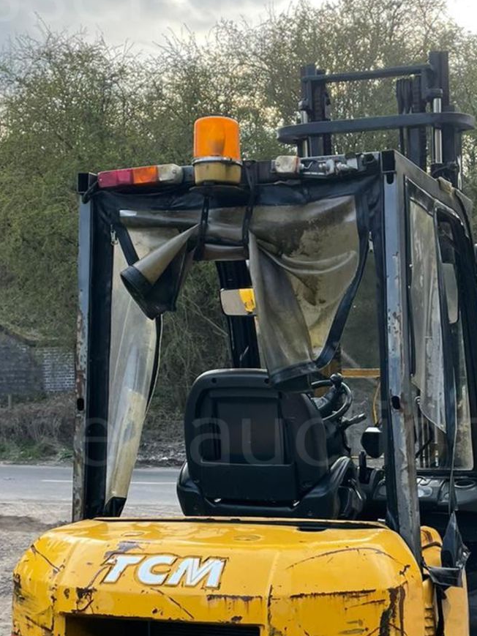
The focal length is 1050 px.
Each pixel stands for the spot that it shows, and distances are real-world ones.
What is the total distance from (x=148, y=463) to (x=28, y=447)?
15.9ft

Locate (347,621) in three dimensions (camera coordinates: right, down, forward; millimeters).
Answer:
(318, 887, 2997)

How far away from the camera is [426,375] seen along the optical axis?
354cm

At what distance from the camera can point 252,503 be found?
150 inches

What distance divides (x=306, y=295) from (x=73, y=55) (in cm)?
2070

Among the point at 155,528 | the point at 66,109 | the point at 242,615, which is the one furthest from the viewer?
the point at 66,109

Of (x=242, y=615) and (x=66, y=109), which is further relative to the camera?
(x=66, y=109)

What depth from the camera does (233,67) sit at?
21979 mm

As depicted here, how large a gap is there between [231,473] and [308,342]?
1.99 feet

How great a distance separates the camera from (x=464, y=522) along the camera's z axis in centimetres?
490

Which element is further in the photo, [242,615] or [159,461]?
[159,461]

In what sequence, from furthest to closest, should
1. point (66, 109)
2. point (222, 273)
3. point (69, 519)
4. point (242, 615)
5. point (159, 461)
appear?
1. point (66, 109)
2. point (159, 461)
3. point (69, 519)
4. point (222, 273)
5. point (242, 615)

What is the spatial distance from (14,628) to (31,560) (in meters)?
0.24

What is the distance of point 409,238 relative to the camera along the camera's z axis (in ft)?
11.2

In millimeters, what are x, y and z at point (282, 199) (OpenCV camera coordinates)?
(148, -392, 3573)

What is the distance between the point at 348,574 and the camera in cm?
303

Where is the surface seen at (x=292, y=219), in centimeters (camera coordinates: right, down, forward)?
(18, -32, 355)

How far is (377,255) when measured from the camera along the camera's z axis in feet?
11.1

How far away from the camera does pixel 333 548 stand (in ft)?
10.2

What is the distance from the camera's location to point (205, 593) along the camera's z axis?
302 cm

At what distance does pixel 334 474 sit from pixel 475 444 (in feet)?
4.16

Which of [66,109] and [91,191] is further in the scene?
[66,109]

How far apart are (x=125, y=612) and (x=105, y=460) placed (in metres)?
0.82
